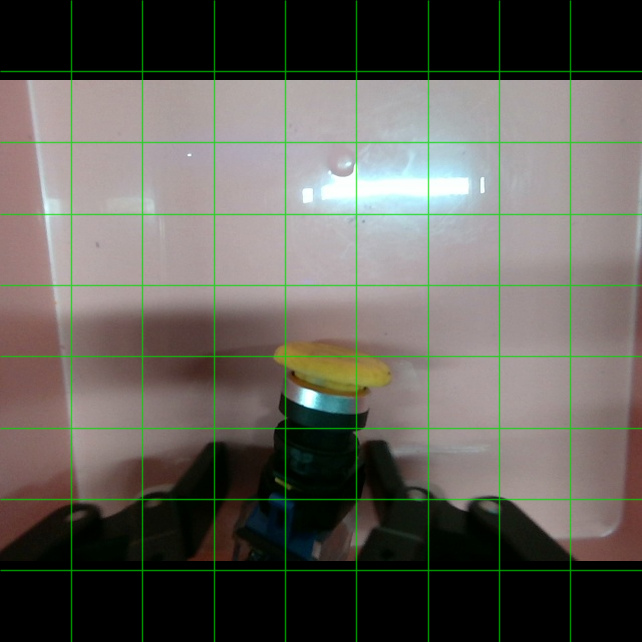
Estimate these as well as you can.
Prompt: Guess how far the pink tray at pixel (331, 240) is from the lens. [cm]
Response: The camera is 14 centimeters from the pink tray at pixel (331, 240).

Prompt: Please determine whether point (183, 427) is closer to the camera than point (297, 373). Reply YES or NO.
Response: NO.

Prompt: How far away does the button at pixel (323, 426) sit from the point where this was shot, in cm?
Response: Somewhere near 12 centimeters.

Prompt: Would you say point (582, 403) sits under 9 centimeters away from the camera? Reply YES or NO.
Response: NO.

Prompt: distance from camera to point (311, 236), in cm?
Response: It's about 14 centimeters away.

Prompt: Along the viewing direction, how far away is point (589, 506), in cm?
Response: Maybe 15 centimeters.

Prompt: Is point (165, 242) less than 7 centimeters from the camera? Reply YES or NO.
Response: NO.

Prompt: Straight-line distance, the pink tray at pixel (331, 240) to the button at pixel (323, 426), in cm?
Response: My estimate is 7 centimeters.

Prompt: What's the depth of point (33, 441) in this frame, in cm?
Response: About 14 centimeters from the camera.

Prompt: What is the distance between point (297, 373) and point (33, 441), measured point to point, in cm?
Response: That's roughly 10 centimeters.

